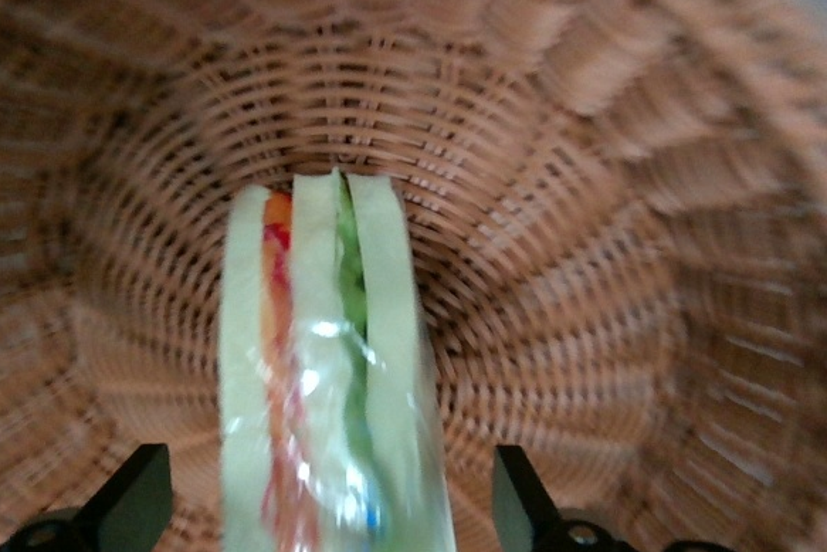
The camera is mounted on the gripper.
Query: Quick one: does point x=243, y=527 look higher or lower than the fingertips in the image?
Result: lower
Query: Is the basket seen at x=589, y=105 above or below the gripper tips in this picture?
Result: above
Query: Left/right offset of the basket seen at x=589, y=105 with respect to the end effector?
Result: right 2.6 in
